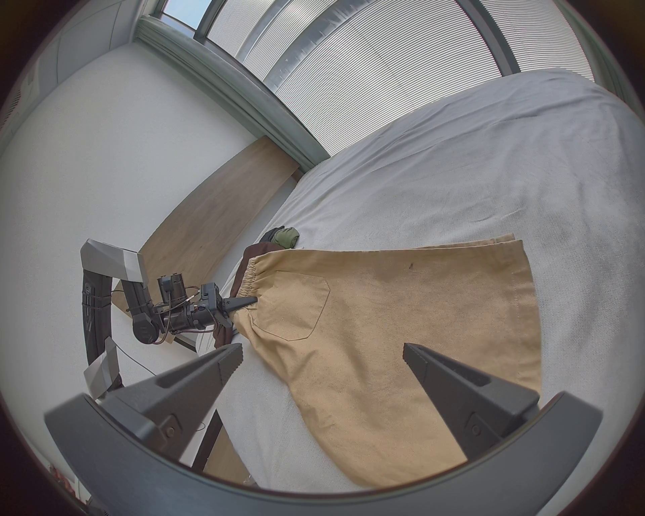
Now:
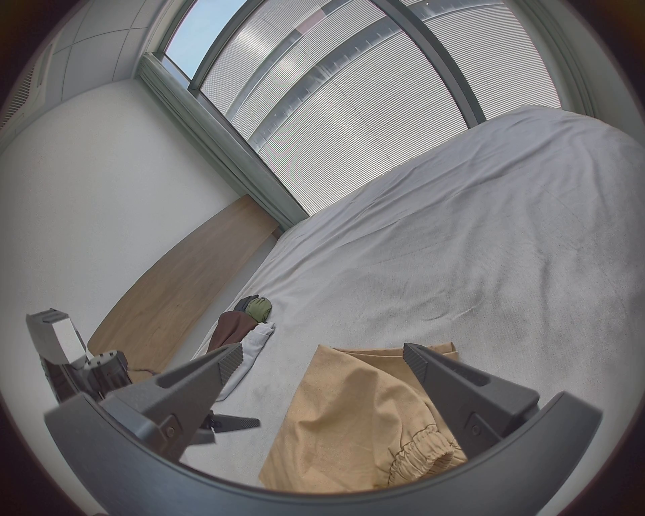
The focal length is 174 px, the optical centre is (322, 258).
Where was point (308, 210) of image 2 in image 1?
[329, 151]
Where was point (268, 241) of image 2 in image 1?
[288, 183]
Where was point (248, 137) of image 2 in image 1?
[263, 78]
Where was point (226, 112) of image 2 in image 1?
[236, 54]
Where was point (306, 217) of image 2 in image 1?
[328, 157]
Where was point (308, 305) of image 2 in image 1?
[340, 225]
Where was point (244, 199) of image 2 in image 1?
[263, 141]
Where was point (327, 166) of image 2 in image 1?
[351, 102]
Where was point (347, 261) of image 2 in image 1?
[381, 183]
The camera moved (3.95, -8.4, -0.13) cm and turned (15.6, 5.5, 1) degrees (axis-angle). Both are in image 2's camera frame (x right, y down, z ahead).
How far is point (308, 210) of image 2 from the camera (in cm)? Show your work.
Same point in image 1: (329, 151)
Lens distortion: too large to triangulate
Depth ≈ 143.5 cm
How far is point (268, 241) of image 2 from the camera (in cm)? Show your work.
Same point in image 1: (288, 183)
Lens distortion: small
With the camera's turn undone = (288, 183) rotated by (-15.6, -5.5, -1) degrees = (273, 234)
Parallax in y = 234 − 241 = -7 px, too small to triangulate
Depth ≈ 137.8 cm
